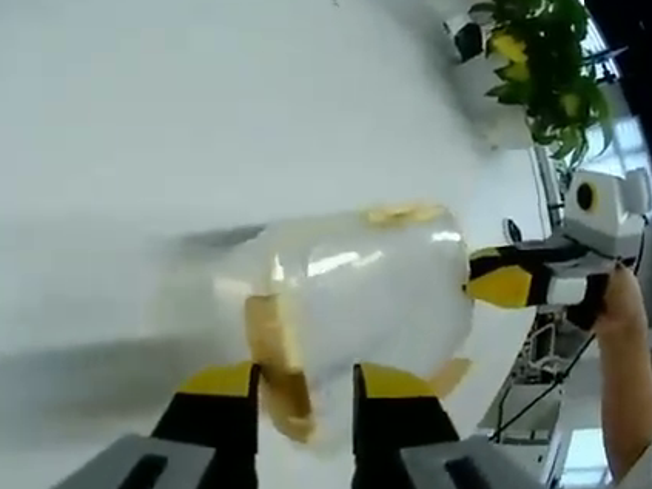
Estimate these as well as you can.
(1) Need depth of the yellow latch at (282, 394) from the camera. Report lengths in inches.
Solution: 4.4 inches
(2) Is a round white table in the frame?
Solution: Yes
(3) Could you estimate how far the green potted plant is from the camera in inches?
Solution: 14.3 inches
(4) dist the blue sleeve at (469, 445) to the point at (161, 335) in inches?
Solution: I can't spot any blue sleeve.
